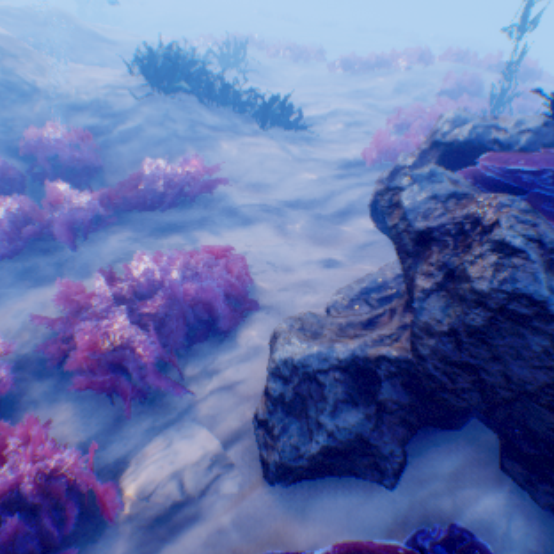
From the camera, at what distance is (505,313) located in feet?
11.0

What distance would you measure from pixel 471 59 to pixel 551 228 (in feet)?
65.1

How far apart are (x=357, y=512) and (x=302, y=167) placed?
23.0 feet

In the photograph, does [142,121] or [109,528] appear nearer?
[109,528]

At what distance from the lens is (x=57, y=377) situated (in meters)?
5.79

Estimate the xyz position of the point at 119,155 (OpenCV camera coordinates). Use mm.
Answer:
(-2658, -2094, 9538)

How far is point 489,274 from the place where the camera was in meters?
3.39

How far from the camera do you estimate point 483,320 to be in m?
3.43

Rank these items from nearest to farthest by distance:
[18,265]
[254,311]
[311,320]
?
1. [311,320]
2. [254,311]
3. [18,265]

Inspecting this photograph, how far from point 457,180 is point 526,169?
2.07 feet

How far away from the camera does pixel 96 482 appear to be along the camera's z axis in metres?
4.13

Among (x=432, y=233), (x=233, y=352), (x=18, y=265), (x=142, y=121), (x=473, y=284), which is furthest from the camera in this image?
(x=142, y=121)

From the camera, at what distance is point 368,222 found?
8.58 m

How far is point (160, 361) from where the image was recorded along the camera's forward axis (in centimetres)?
574

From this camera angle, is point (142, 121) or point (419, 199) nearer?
point (419, 199)

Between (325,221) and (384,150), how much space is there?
96.4 inches

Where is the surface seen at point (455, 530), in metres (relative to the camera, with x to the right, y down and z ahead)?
(1.08, 1.51, 3.54)

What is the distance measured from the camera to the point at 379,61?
20.0 m

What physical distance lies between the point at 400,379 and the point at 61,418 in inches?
127

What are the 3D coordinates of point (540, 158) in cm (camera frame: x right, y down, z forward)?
(216, -98, 457)

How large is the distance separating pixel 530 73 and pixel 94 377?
739 inches

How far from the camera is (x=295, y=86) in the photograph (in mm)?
19024

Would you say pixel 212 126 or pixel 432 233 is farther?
pixel 212 126
